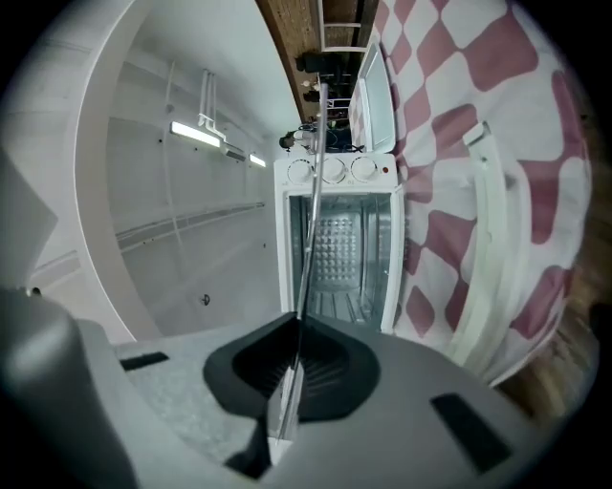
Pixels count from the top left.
1.9 metres: is the point at (260,124) farther than that from the camera?
(A) No
(B) Yes
(B) Yes
Measure the point at (171,225) to the point at (367,160), straight line.
(A) 4.44 metres
(B) 6.50 metres
(C) 2.07 metres
(D) 3.03 metres
(D) 3.03 metres
Which is nearer in depth, the point at (216,318) or the point at (273,208)?
(A) the point at (216,318)
(B) the point at (273,208)
(A) the point at (216,318)
